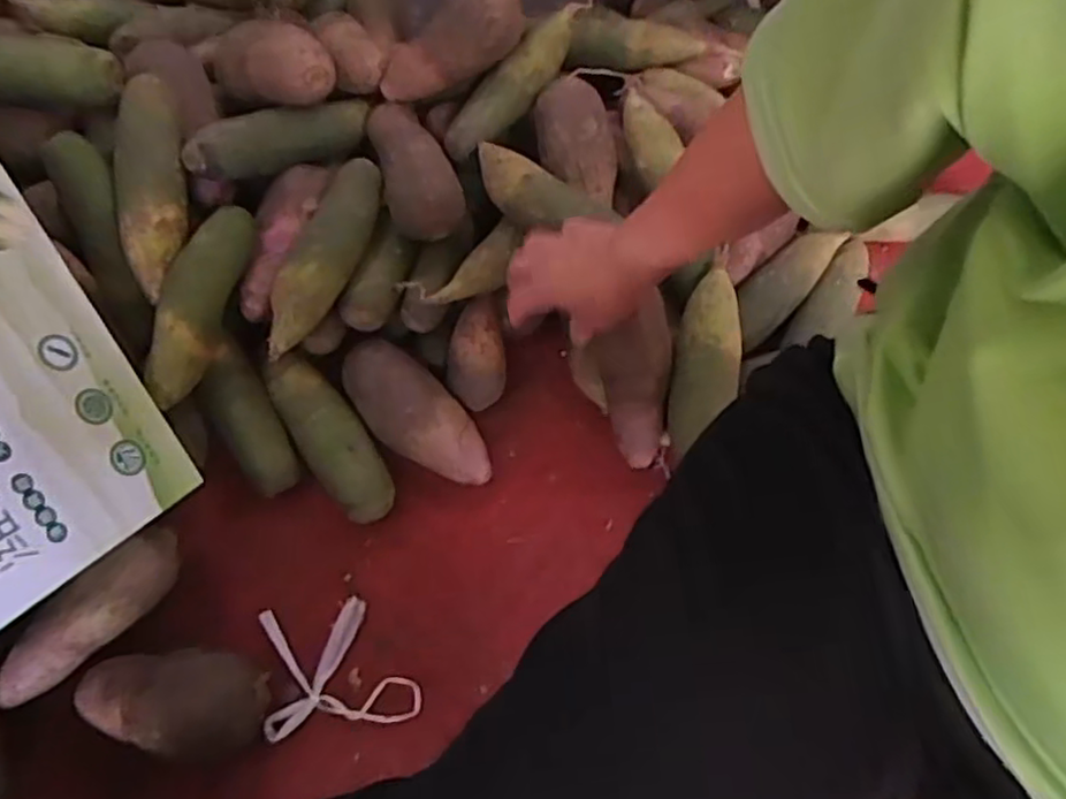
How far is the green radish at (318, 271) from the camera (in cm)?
68.7
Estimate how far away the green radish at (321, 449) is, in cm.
70.5
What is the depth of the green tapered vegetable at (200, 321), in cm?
65.1
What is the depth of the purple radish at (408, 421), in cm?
70.8
